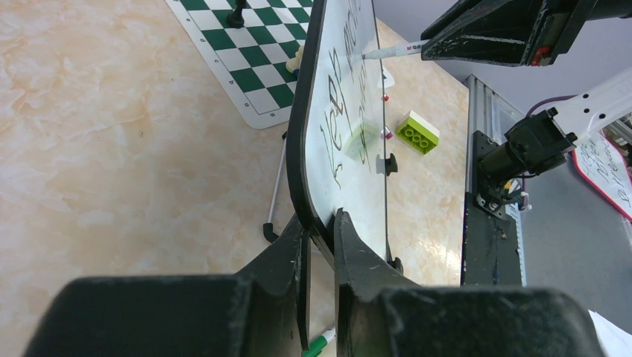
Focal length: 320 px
Is the pointing axis of your fingers within 4 cm of the white marker?
No
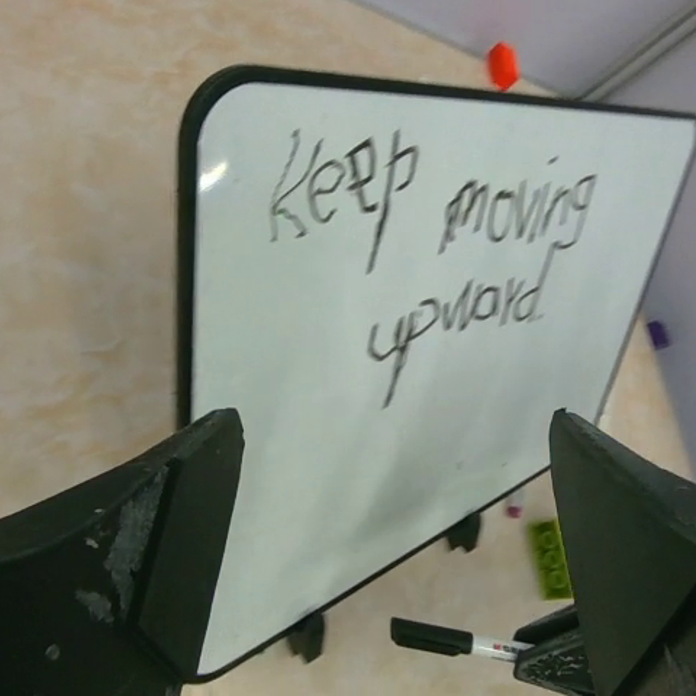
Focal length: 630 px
Is the pointing axis of your fingers within 3 cm of the whiteboard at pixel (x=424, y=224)?
No
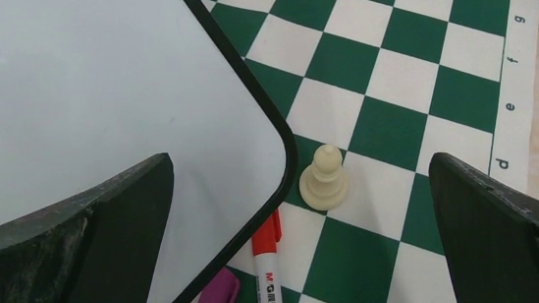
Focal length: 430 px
Is the pointing axis of your fingers within 5 cm of the whiteboard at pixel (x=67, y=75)?
No
